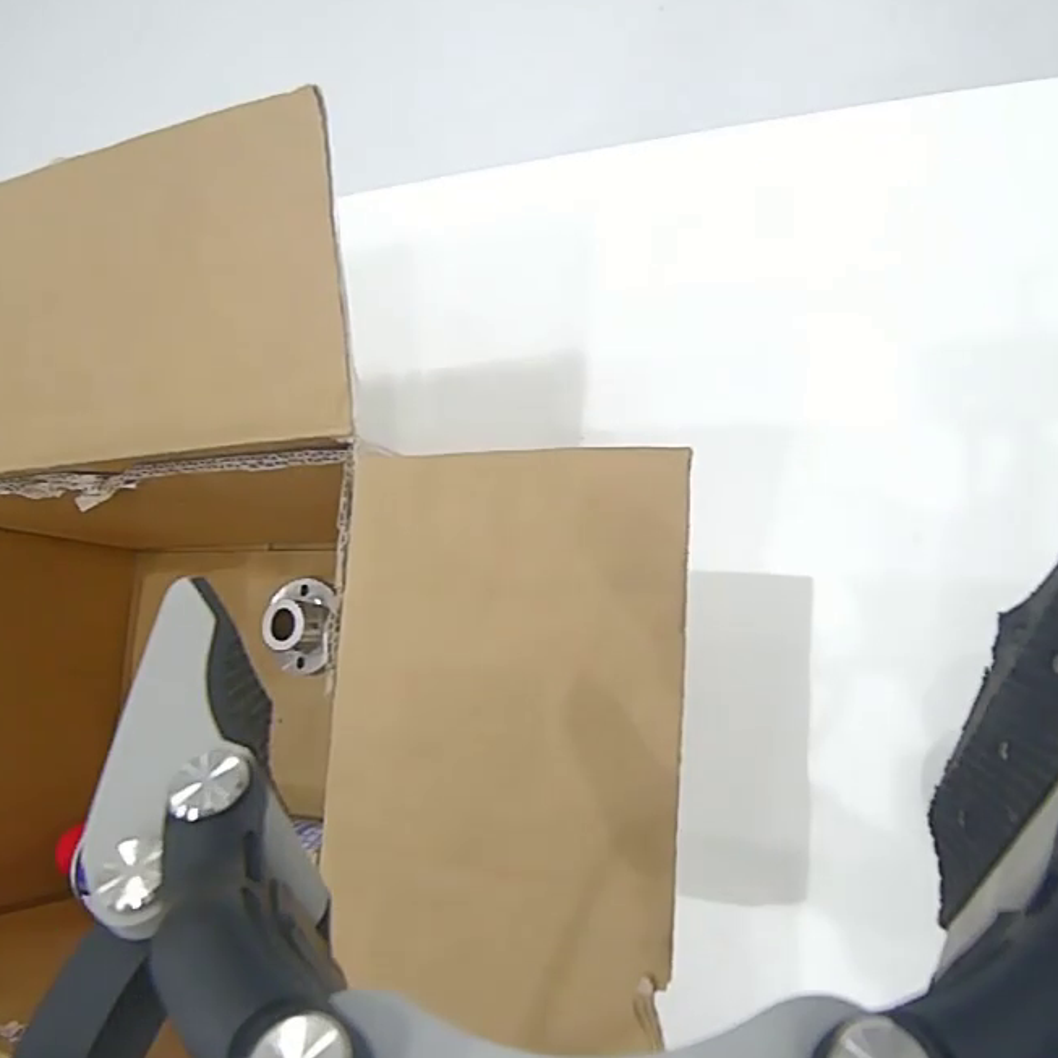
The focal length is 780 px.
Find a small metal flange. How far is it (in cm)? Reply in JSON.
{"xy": [295, 622], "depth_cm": 42.8}
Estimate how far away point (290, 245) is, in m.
0.271
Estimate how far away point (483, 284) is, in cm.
46.0
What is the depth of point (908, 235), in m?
0.371
